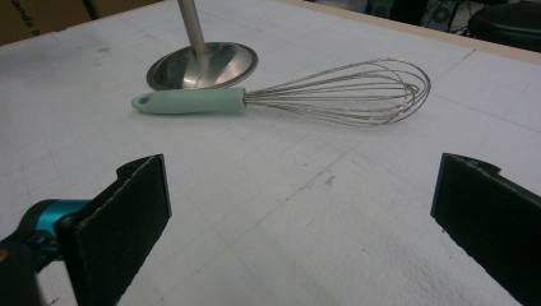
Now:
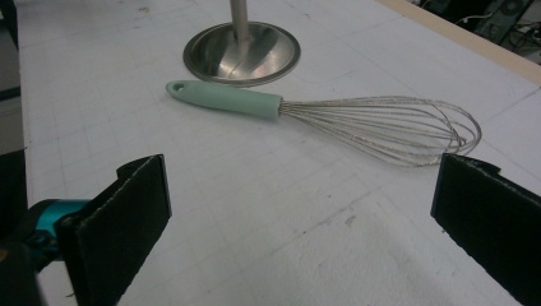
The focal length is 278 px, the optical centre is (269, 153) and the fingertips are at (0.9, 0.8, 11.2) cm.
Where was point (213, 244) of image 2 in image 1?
[196, 227]
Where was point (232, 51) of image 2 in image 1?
[193, 65]
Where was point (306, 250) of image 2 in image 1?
[292, 214]
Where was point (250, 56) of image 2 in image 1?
[211, 66]
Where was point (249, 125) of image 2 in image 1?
[218, 122]
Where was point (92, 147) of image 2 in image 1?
[60, 168]
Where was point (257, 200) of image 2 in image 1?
[235, 181]
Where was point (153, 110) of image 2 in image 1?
[121, 126]
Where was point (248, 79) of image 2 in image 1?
[212, 86]
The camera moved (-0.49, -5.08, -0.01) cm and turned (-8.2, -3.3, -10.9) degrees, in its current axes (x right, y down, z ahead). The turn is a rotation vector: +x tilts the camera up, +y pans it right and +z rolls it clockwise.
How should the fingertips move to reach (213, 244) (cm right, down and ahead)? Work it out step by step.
Match in image 1: (196, 227)
Lens distortion: small
With the camera's turn undone = (196, 227) rotated by (8.2, 3.3, 10.9) degrees = (206, 172)
Shift in y = 172 - 244 = -72 px
Pixels from centre = 172 - 153 = 19 px
Depth = (focal length · move down - pixels from centre · move ahead) / shift = (278 · (-5.08) - 19 · (-0.01)) / (-72) = (-1412.24 - (-0.19)) / (-72) = -1412.05 / (-72) = 19.6 cm
Right of the camera = (x - centre x) · depth / focal length = (213 - 269) · 19.6 / 278 = -3.9 cm
Down from the camera = (y - centre y) · depth / focal length = (244 - 153) · 19.6 / 278 = 6.4 cm
Offset = (right, down, depth) - fingertips = (-3.9, 6.4, 19.6) - (0.9, 0.8, 11.2) = (-4.8, 5.6, 8.4) cm
Between the fingers? no
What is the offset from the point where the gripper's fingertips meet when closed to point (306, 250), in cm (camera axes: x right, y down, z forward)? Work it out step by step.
Match in image 1: (292, 214)
Lens distortion: small
With the camera's turn undone = (292, 214) rotated by (8.2, 3.3, 10.9) degrees = (299, 178)
Shift in y = 178 - 250 = -72 px
Pixels from centre = 178 - 153 = 25 px
Depth = (focal length · move down - pixels from centre · move ahead) / shift = (278 · (-5.08) - 25 · (-0.01)) / (-72) = (-1412.24 - (-0.25)) / (-72) = -1411.99 / (-72) = 19.6 cm
Right of the camera = (x - centre x) · depth / focal length = (306 - 269) · 19.6 / 278 = 2.6 cm
Down from the camera = (y - centre y) · depth / focal length = (250 - 153) · 19.6 / 278 = 6.8 cm
Offset = (right, down, depth) - fingertips = (2.6, 6.8, 19.6) - (0.9, 0.8, 11.2) = (1.7, 6.0, 8.4) cm
Between the fingers? no
